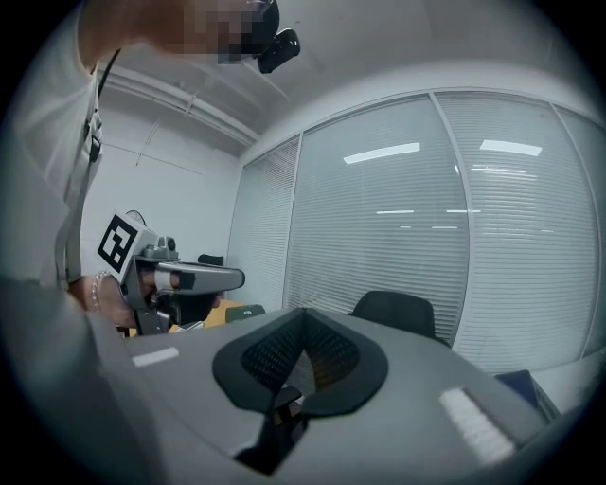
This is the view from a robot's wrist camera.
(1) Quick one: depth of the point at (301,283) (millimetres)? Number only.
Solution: 952
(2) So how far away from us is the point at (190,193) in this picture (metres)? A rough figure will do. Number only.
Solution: 1.44
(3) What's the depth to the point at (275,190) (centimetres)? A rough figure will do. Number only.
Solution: 126
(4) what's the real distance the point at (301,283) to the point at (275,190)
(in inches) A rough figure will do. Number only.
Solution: 33
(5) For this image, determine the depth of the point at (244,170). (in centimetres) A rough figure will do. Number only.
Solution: 176
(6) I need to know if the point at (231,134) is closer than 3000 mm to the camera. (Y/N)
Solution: Y
